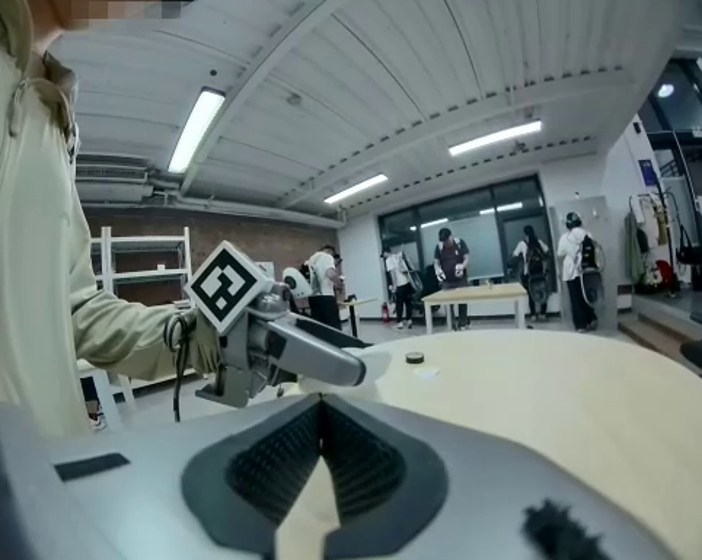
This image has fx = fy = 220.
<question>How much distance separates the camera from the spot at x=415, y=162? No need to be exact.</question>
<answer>11 feet.</answer>
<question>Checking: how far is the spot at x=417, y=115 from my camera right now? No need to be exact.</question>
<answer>8 feet.</answer>
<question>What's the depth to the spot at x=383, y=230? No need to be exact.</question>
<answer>16 feet.</answer>
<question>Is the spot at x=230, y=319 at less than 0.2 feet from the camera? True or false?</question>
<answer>False.</answer>
